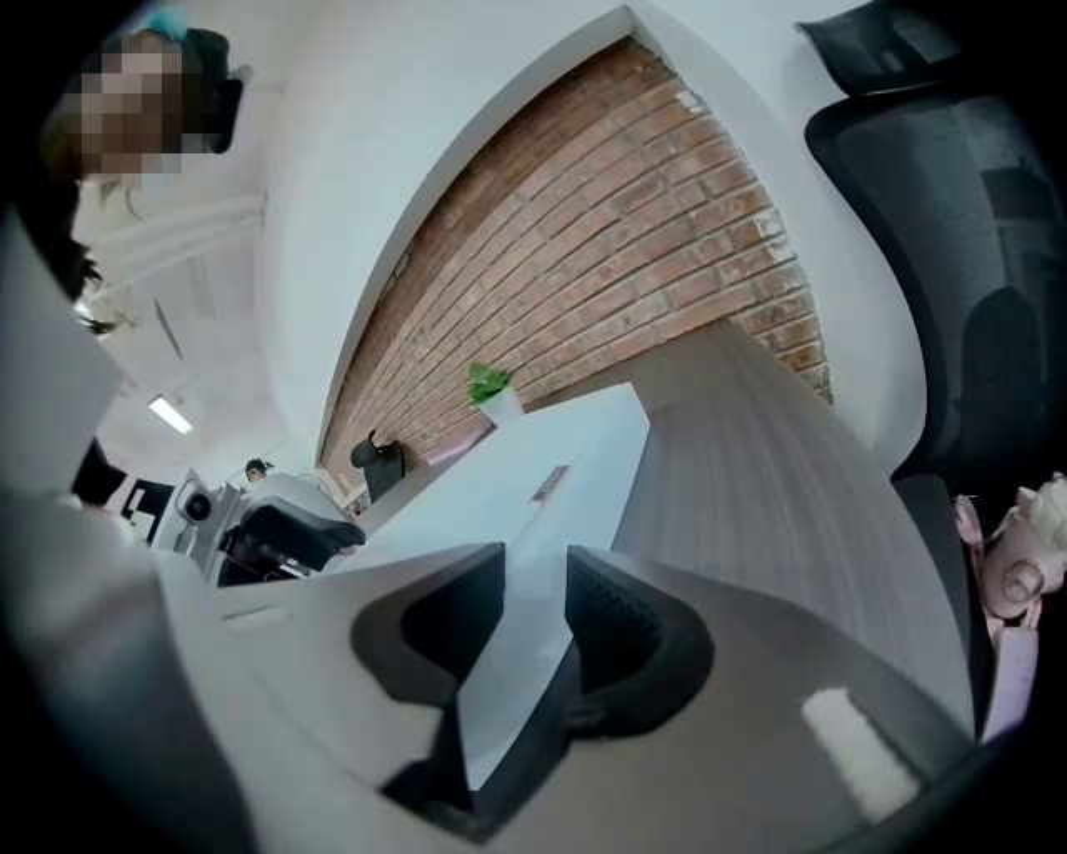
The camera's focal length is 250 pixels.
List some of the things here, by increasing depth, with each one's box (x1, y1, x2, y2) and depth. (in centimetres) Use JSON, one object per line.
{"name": "green potted plant", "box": [468, 362, 523, 427], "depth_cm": 61.5}
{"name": "black mesh office chair", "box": [350, 430, 405, 504], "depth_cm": 138.8}

